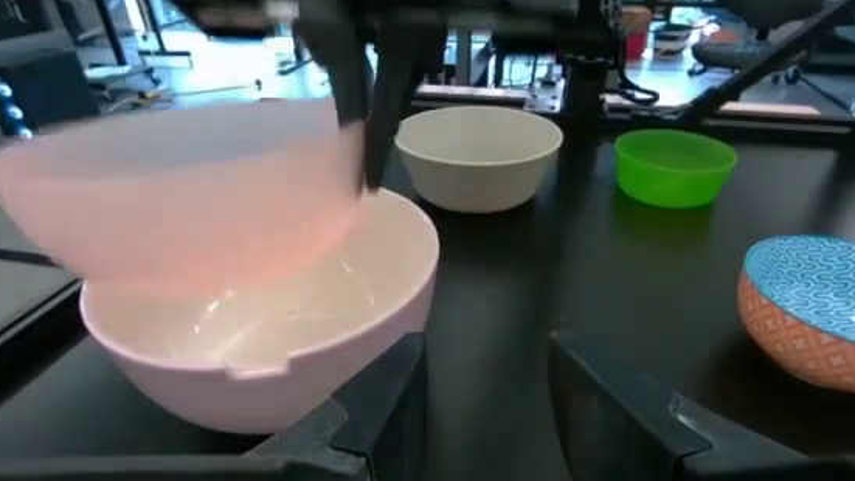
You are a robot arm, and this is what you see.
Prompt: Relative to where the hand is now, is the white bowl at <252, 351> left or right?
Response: left

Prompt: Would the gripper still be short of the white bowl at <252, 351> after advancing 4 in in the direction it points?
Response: yes

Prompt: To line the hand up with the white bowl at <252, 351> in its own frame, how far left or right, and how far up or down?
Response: left 5.1 in, down 4.0 in

